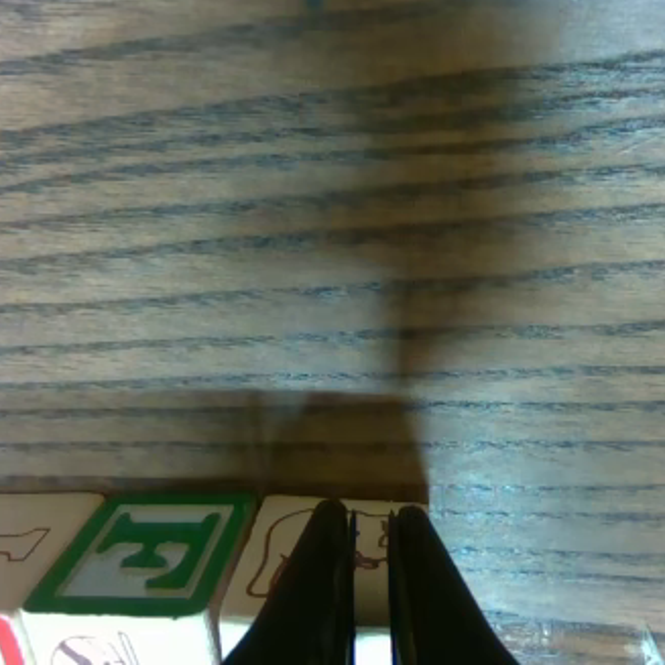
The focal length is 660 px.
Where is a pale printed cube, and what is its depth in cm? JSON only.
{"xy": [118, 611], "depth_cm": 9.8}
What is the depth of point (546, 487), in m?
0.119
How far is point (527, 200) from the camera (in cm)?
10.2
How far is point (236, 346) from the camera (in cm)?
11.5
